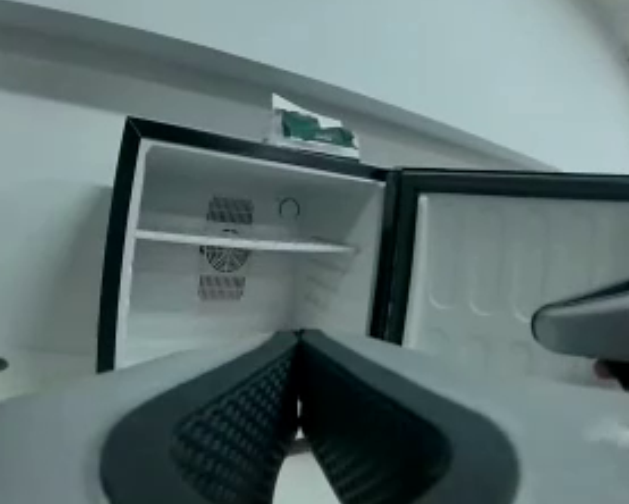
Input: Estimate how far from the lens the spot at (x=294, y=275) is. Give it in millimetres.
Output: Its depth is about 742 millimetres.
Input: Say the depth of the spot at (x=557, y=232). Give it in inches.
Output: I'd say 16.2 inches.
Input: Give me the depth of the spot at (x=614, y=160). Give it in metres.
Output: I'd estimate 2.128 metres.
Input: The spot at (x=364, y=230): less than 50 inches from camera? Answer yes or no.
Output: Yes
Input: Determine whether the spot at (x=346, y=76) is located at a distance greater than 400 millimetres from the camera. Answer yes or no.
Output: Yes
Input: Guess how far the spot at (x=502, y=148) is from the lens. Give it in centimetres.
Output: That's 122.9 centimetres.
